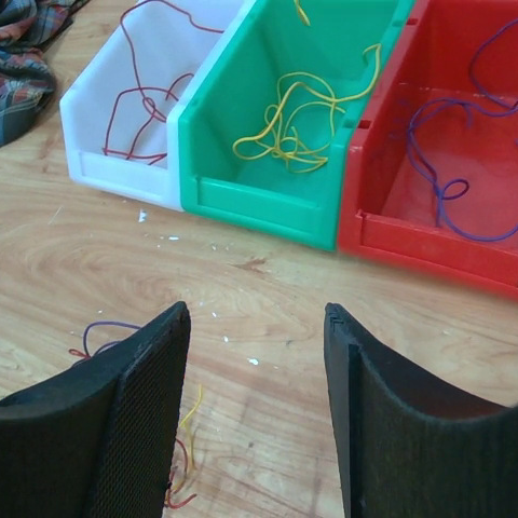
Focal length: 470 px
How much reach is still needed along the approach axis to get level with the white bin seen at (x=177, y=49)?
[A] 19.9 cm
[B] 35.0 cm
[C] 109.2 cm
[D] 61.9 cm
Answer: [B]
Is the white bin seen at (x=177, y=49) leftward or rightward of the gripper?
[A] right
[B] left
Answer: [B]
